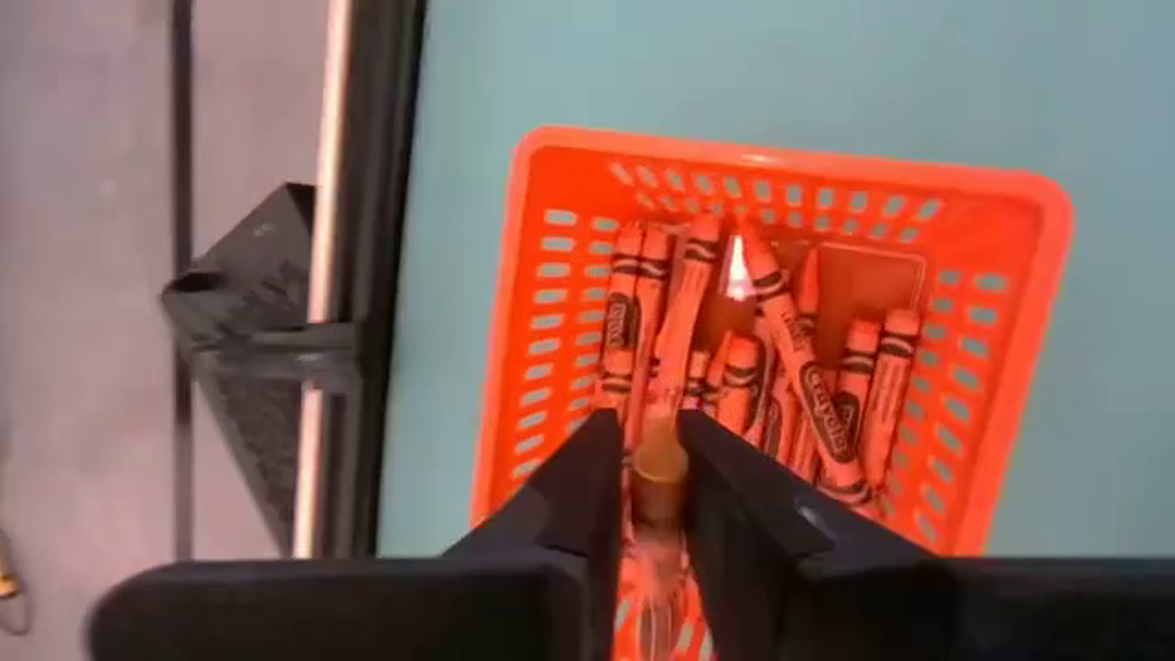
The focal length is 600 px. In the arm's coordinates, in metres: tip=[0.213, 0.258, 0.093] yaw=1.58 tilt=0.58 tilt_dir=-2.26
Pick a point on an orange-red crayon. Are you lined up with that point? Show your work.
Orange-red crayon: at (895, 347)
Spot straight below the gripper: (724, 410)
Error right in the picture ≈ 0.041 m
Error up in the picture ≈ 0.017 m
Picture right, in the arm's axes = (cos(yaw), sin(yaw)) = (cos(1.58), sin(1.58)) = (-0.009, 1.000)
Picture up, in the arm's axes = (-sin(yaw), cos(yaw)) = (-1.000, -0.009)
Move = error right * picture right + error up * picture up = 0.041 * (-0.009, 1.000) + 0.017 * (-1.000, -0.009) = (-0.017, 0.041) m
Goal = tip + move = (0.213, 0.258) + (-0.017, 0.041) = (0.196, 0.299) m
Length of the move = sqrt((-0.017)^2 + 0.041^2) = 0.044 m
Lined up (within 0.02 m)? 0.044 >= 0.02, so no
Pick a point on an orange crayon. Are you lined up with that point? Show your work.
Orange crayon: at (737, 395)
Spot straight below the gripper: (724, 410)
Error right in the picture ≈ 0.003 m
Error up in the picture ≈ 0.004 m
Picture right, in the arm's axes = (cos(yaw), sin(yaw)) = (cos(1.58), sin(1.58)) = (-0.009, 1.000)
Picture up, in the arm's axes = (-sin(yaw), cos(yaw)) = (-1.000, -0.009)
Move = error right * picture right + error up * picture up = 0.003 * (-0.009, 1.000) + 0.004 * (-1.000, -0.009) = (-0.004, 0.003) m
Goal = tip + move = (0.213, 0.258) + (-0.004, 0.003) = (0.209, 0.261) m
Length of the move = sqrt((-0.004)^2 + 0.003^2) = 0.005 m
Lined up (within 0.02 m)? 0.005 < 0.02, so yes
